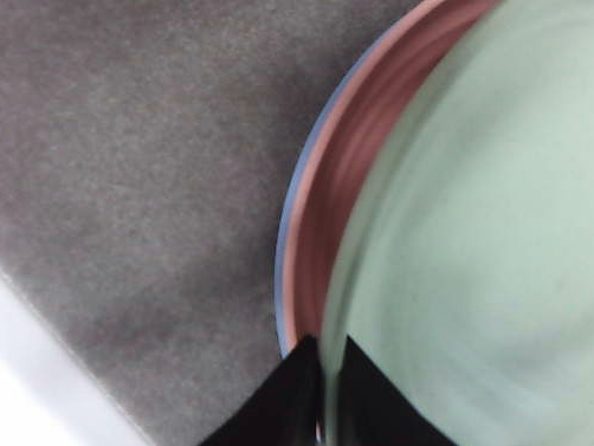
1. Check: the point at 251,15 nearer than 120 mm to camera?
no
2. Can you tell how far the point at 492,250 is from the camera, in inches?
5.1
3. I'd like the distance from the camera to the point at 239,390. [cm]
18.5
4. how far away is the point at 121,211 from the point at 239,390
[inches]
2.9
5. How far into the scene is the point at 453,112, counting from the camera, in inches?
4.4
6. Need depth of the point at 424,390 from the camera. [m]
0.129
